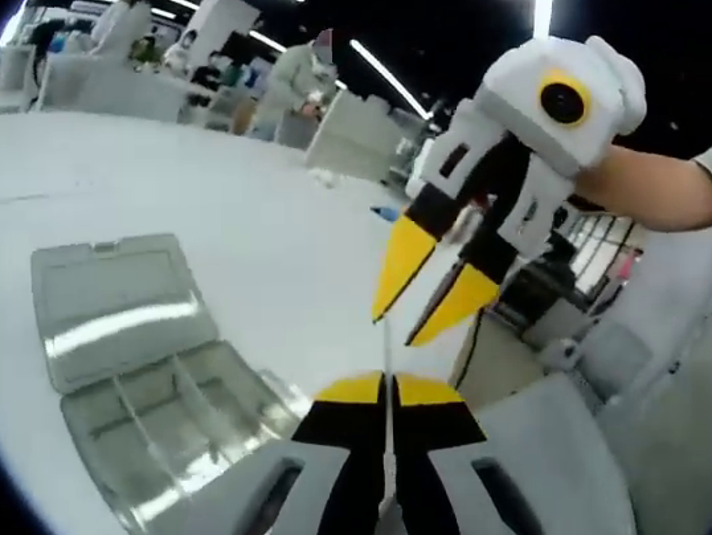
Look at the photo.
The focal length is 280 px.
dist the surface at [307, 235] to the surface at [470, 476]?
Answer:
About 56.4cm.
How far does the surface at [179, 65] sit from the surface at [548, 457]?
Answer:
About 376.1cm.
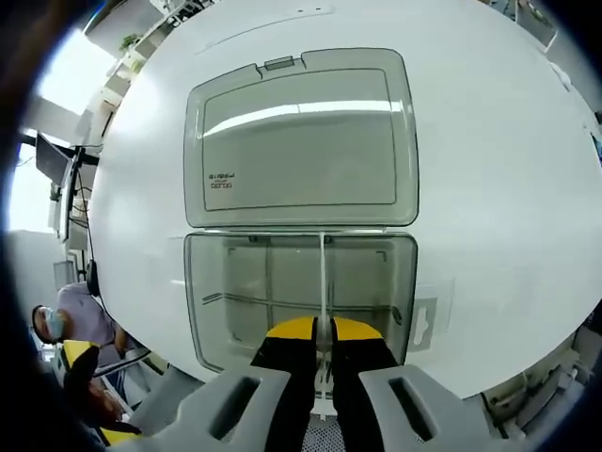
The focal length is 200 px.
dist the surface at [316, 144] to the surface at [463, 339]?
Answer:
About 21.2cm.
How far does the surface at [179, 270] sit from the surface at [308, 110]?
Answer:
About 21.2cm.
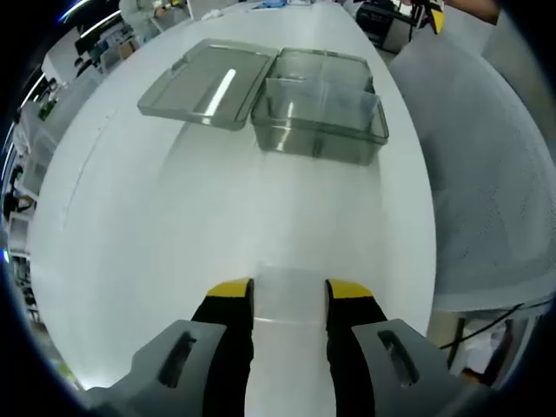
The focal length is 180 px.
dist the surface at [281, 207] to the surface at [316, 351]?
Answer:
About 13.0cm.
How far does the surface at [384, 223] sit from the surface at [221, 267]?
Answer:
About 14.8cm.
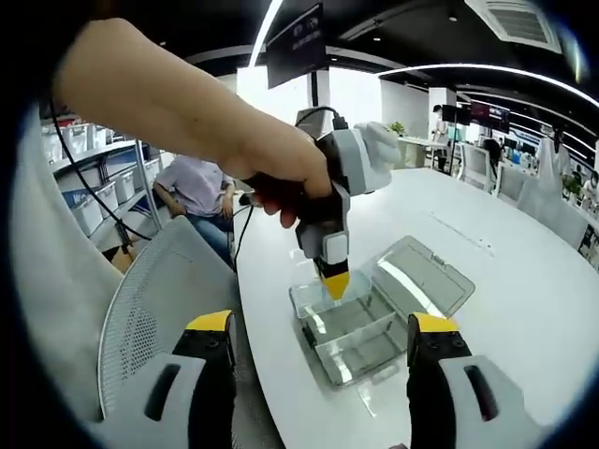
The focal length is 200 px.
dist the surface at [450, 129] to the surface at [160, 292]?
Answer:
About 421.6cm.
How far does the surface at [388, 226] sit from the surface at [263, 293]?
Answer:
About 36.4cm.
